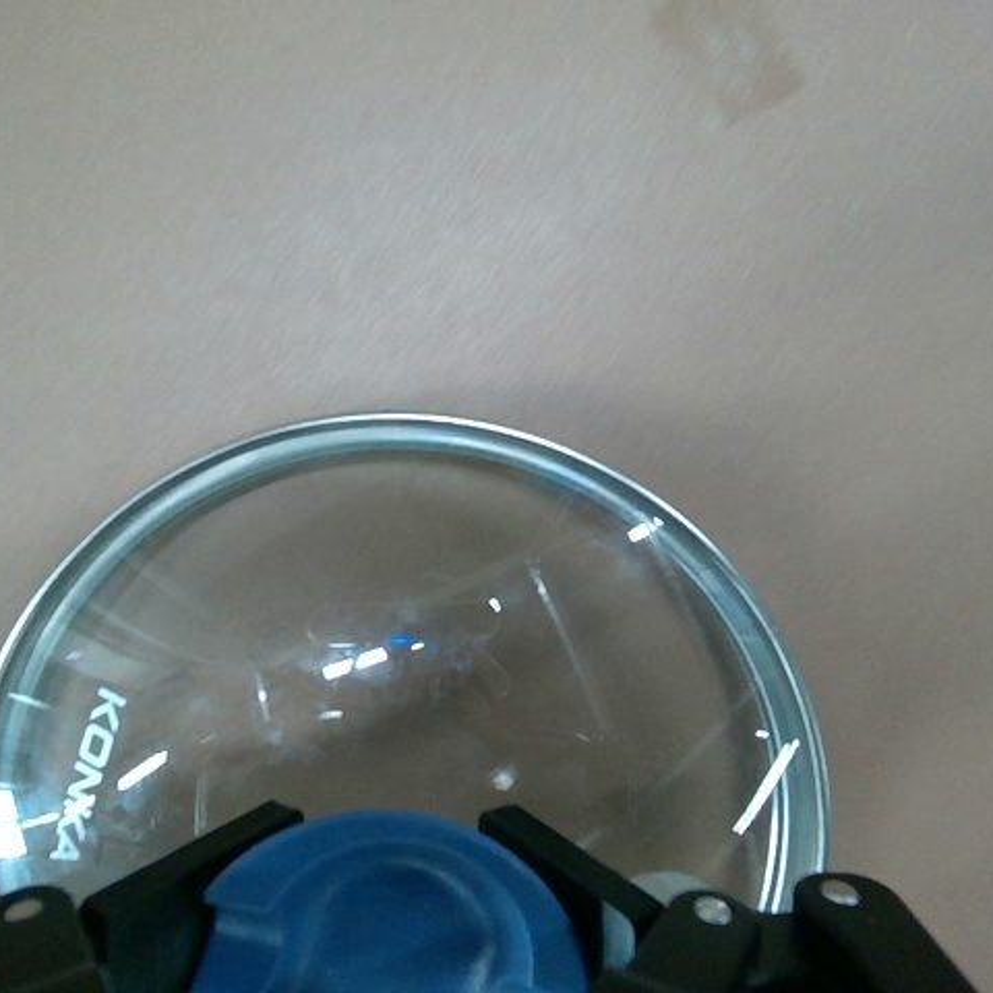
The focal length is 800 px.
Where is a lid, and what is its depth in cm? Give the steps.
Pixel: (406, 611)
Opposite edges: (2, 654), (790, 663)
Span in pixels = √((790 - 2)² + (663 - 654)²) = 788 px
True span ≈ 16.1 cm
Distance = focal length × true span / span in pixels = 800 × 16.1 / 788 = 16.3 cm
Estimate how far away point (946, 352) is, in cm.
17.0
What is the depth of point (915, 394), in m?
0.171
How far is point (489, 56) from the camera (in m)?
0.161
